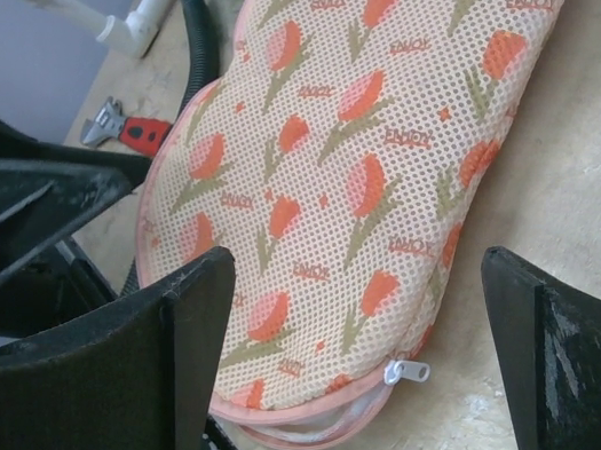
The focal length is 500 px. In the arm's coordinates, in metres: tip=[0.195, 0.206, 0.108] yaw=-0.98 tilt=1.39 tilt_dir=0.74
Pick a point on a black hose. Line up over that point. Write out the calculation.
Black hose: at (200, 28)
Spot straight below the gripper: (501, 314)
Gap right in the image ≈ -0.241 m
Gap up in the image ≈ 0.291 m
Image right, in the arm's axes = (cos(yaw), sin(yaw)) = (cos(-0.98), sin(-0.98)) = (0.557, -0.830)
Image up, in the arm's axes = (-sin(yaw), cos(yaw)) = (0.830, 0.557)
Move = gap right * image right + gap up * image up = -0.241 * (0.557, -0.830) + 0.291 * (0.830, 0.557) = (0.107, 0.362) m
Goal = tip + move = (0.195, 0.206) + (0.107, 0.362) = (0.302, 0.568) m
Length of the move = sqrt(0.107^2 + 0.362^2) = 0.377 m
Lined up already (within 0.02 m)? 0.377 >= 0.02, so no
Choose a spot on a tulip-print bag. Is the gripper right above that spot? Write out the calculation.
Tulip-print bag: at (324, 157)
Spot straight below the gripper: (501, 314)
Gap right in the image ≈ -0.059 m
Gap up in the image ≈ 0.077 m
Image right, in the arm's axes = (cos(yaw), sin(yaw)) = (cos(-0.98), sin(-0.98)) = (0.557, -0.830)
Image up, in the arm's axes = (-sin(yaw), cos(yaw)) = (0.830, 0.557)
Move = gap right * image right + gap up * image up = -0.059 * (0.557, -0.830) + 0.077 * (0.830, 0.557) = (0.031, 0.092) m
Goal = tip + move = (0.195, 0.206) + (0.031, 0.092) = (0.226, 0.298) m
Length of the move = sqrt(0.031^2 + 0.092^2) = 0.097 m
Lined up (within 0.02 m)? 0.097 >= 0.02, so no
